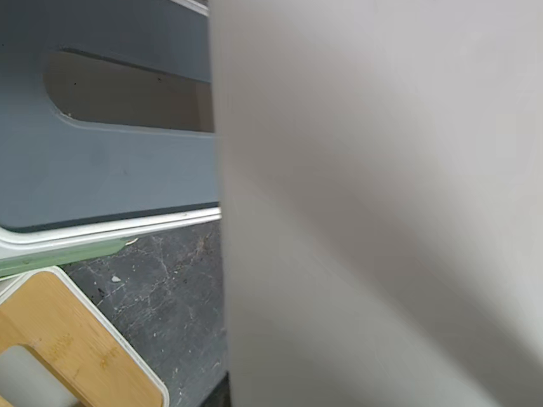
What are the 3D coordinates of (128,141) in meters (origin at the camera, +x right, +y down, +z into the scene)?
(-0.062, -0.029, 0.225)

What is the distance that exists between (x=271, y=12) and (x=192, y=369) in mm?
553

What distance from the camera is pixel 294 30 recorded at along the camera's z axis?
0.064 m

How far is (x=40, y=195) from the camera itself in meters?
0.192

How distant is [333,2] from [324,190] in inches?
1.08

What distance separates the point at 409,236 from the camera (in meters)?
0.068

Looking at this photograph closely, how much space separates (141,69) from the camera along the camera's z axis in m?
0.238

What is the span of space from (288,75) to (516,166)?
38 mm

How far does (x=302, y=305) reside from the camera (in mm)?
77

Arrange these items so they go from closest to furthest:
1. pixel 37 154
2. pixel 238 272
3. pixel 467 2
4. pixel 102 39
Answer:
pixel 467 2
pixel 238 272
pixel 37 154
pixel 102 39

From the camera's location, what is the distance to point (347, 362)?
0.253 feet

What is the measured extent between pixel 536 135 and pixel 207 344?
22.65 inches

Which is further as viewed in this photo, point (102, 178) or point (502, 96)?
point (102, 178)

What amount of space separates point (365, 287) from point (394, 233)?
0.010 m

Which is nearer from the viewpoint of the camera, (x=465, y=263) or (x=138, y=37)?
(x=465, y=263)

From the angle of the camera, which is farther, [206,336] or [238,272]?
[206,336]

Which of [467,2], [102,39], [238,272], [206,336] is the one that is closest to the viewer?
[467,2]

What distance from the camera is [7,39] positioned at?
7.51 inches

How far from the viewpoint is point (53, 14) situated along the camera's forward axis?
0.206 m

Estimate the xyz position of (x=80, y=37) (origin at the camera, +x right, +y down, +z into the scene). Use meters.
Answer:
(-0.080, -0.070, 0.214)

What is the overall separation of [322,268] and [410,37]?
0.038 metres

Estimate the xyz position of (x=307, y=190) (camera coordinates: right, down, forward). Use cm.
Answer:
(0.6, -0.2, 7.1)

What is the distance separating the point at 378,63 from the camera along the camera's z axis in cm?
6.1
